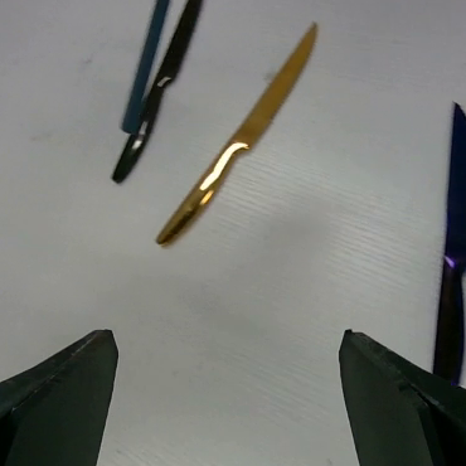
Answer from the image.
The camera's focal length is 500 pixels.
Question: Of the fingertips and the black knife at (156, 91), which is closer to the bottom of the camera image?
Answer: The fingertips

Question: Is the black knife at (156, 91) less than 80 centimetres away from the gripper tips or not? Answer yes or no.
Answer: Yes

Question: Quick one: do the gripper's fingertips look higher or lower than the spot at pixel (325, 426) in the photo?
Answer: Higher

